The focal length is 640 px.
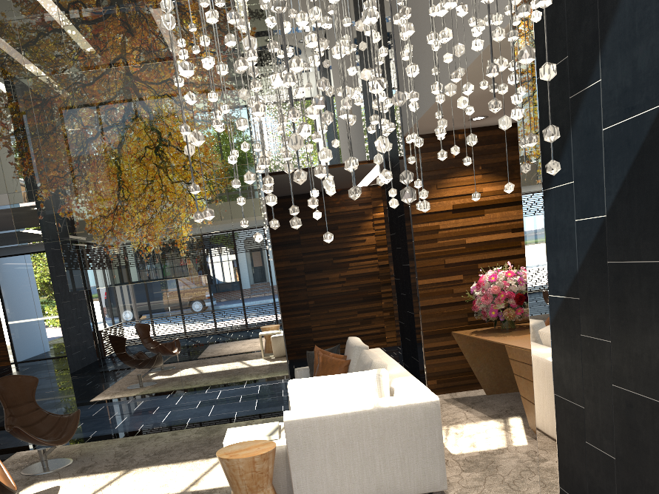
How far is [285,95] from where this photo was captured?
27.5 ft

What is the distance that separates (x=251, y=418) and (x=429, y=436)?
3385 millimetres

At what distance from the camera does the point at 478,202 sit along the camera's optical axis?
23.3 ft

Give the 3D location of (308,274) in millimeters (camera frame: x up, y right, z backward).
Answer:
(-490, -373, -11256)

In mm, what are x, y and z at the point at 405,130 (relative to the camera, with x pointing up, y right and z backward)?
(1143, 772, -6911)

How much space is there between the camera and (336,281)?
444 inches

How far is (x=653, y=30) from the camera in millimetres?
2530

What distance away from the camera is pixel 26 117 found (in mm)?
7238

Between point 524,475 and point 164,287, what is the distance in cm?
535

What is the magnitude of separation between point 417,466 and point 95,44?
570 centimetres

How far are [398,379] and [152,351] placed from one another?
4405mm

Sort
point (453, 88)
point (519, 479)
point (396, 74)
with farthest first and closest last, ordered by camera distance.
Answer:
point (519, 479), point (453, 88), point (396, 74)

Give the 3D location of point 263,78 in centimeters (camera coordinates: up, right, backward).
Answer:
(198, -80, -836)

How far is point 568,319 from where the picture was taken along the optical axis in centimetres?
332

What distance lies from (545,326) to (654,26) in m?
1.63

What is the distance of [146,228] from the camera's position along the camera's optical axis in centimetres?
729

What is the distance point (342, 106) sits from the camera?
216 cm

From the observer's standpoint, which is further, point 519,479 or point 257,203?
point 257,203

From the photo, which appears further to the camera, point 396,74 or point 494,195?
point 494,195

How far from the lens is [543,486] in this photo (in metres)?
3.76

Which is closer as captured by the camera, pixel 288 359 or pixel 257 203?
pixel 257 203

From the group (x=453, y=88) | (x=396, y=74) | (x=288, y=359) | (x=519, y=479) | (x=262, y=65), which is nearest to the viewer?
(x=396, y=74)

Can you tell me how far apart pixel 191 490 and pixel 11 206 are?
415 cm
